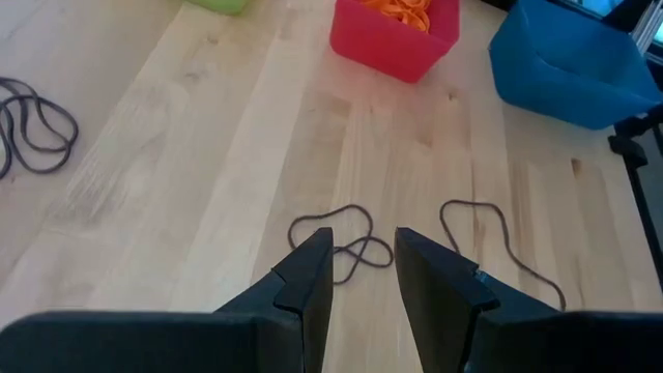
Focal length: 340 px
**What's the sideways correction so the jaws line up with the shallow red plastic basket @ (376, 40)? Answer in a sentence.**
The side-to-side move that centers the gripper on the shallow red plastic basket @ (376, 40) is 3.1 cm to the right.

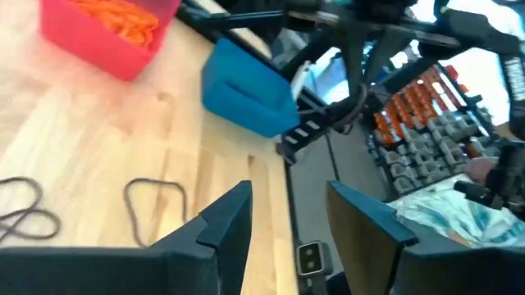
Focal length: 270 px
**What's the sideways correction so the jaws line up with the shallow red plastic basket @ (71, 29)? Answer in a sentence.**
The side-to-side move that centers the gripper on the shallow red plastic basket @ (71, 29) is 22.9 cm to the left.

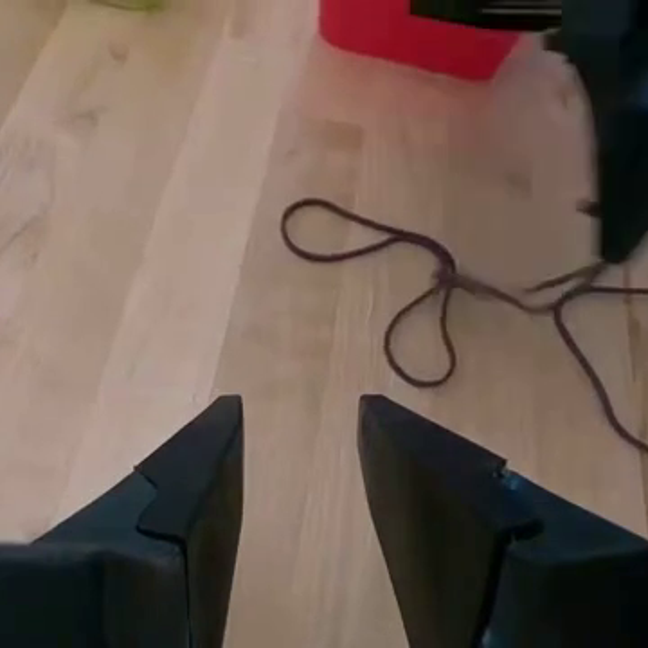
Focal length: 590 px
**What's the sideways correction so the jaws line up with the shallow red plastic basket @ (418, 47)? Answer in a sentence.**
The side-to-side move that centers the gripper on the shallow red plastic basket @ (418, 47) is 8.6 cm to the right.

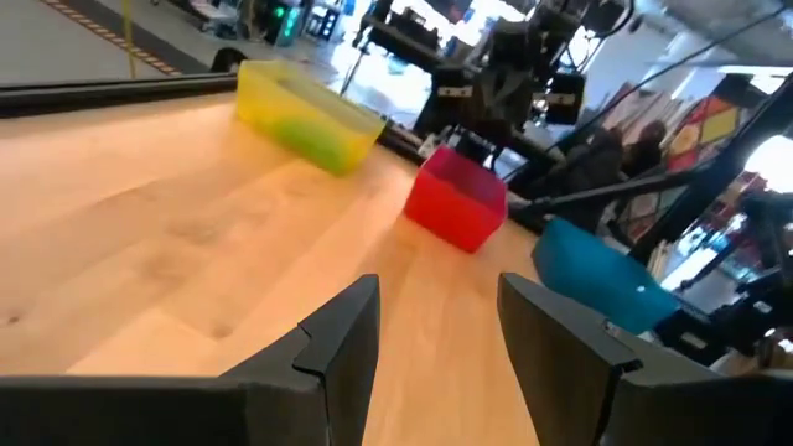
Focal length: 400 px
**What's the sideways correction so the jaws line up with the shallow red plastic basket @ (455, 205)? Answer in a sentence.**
The side-to-side move that centers the gripper on the shallow red plastic basket @ (455, 205) is 5.8 cm to the right.

